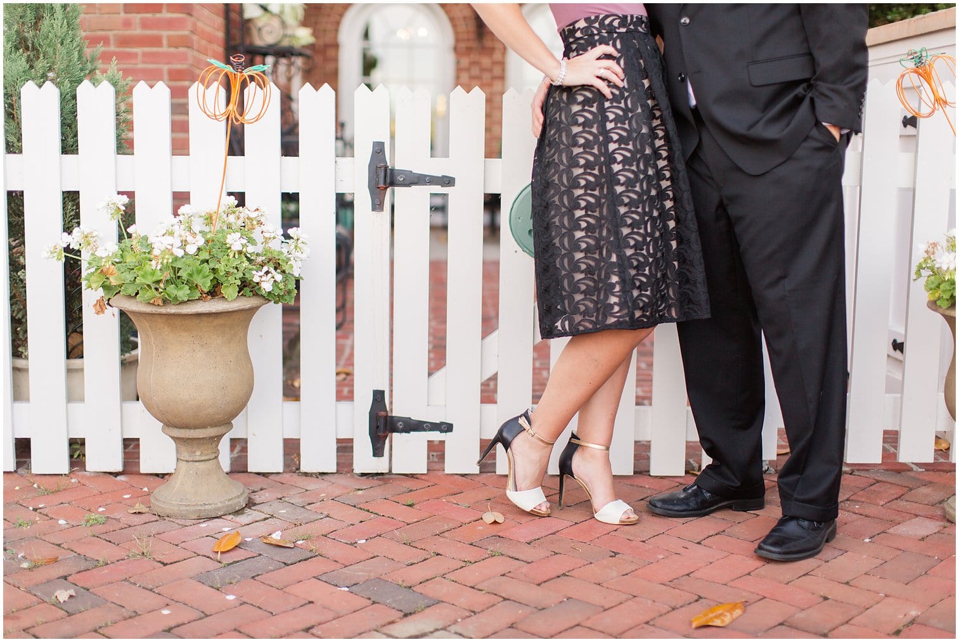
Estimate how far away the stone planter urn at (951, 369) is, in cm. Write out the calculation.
Edge pixels: (931, 300), (954, 421)
Physical span ~ 37.9 cm
Apparent span = sqrt((954 - 931)**2 + (421 - 300)**2) = 123 px
Focal length ~ 950 px
Distance = focal length * physical span / apparent span = 950 * 37.9 / 123 = 292.7 cm
